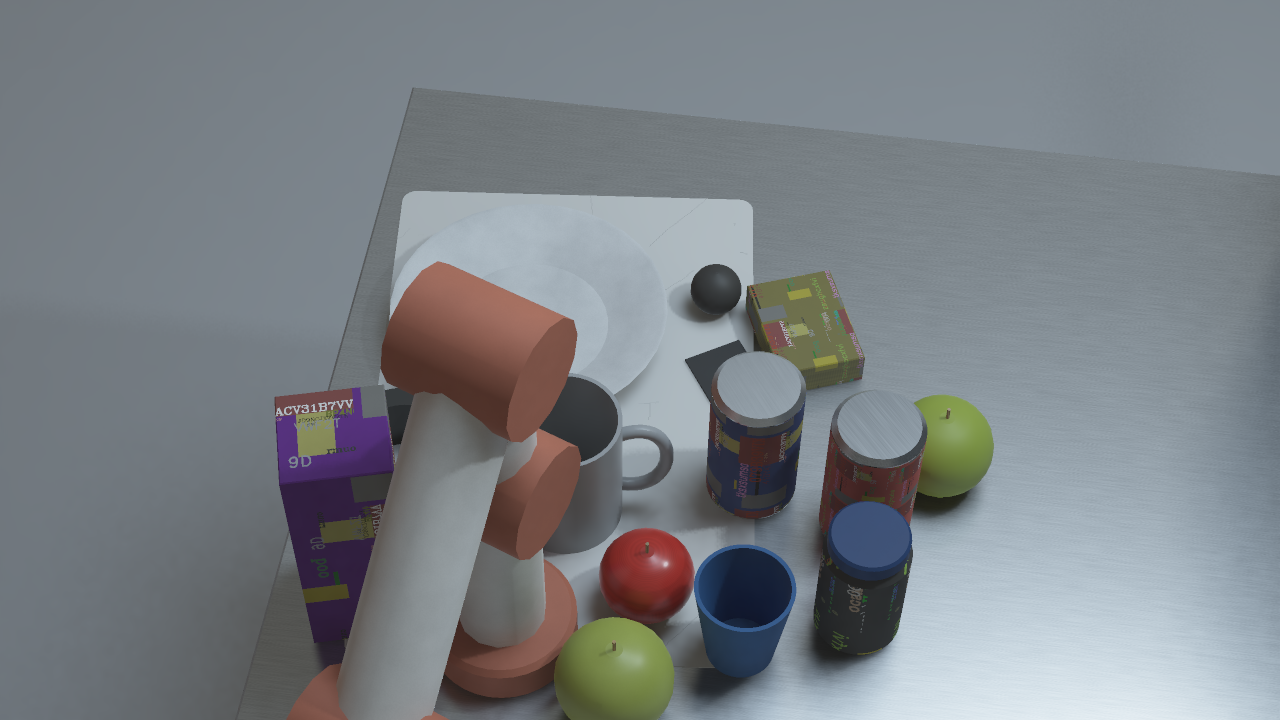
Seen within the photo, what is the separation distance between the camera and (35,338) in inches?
97.63

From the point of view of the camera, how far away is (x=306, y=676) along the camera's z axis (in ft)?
4.83

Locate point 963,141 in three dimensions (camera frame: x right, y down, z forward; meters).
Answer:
(0.407, -0.275, 2.685)

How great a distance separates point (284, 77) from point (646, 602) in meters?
1.47

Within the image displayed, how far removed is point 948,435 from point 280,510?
3.367ft

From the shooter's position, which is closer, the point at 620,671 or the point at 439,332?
the point at 439,332

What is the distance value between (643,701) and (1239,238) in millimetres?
667

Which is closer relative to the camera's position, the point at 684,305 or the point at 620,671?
the point at 620,671

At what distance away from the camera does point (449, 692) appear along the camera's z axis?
146.7 cm

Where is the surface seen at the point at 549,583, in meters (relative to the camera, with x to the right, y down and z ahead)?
(-0.063, 0.155, 1.479)

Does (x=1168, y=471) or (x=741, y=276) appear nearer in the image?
(x=1168, y=471)

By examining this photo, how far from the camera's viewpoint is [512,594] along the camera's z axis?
1398 millimetres

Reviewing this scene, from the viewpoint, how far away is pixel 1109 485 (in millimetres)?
1577

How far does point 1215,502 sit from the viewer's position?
1.57 m

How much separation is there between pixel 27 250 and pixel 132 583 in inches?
19.92

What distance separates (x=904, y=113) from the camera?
271.4 centimetres

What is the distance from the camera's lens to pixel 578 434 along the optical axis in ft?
5.09
